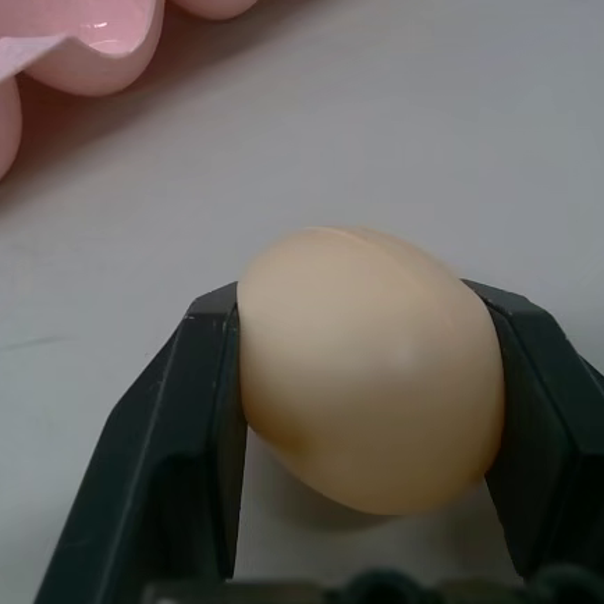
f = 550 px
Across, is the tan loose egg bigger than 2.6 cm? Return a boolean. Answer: true
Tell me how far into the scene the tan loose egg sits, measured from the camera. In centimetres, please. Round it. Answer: roughly 7 cm
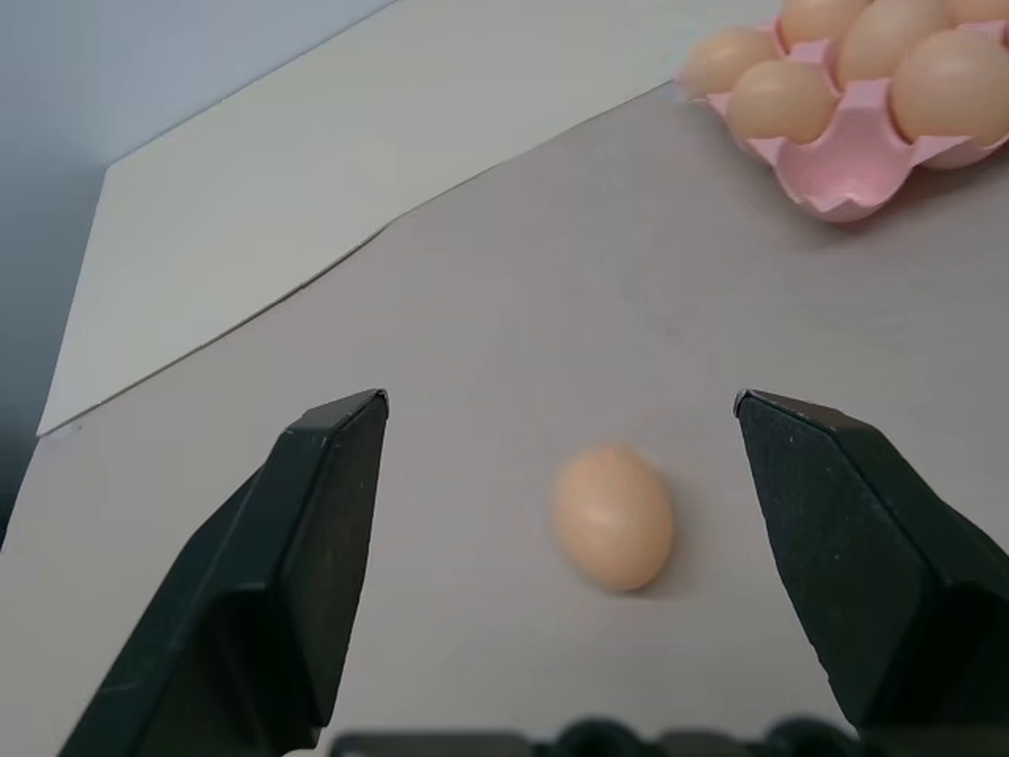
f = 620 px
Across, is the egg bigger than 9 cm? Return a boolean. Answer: false
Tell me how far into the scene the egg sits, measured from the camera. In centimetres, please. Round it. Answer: roughly 19 cm
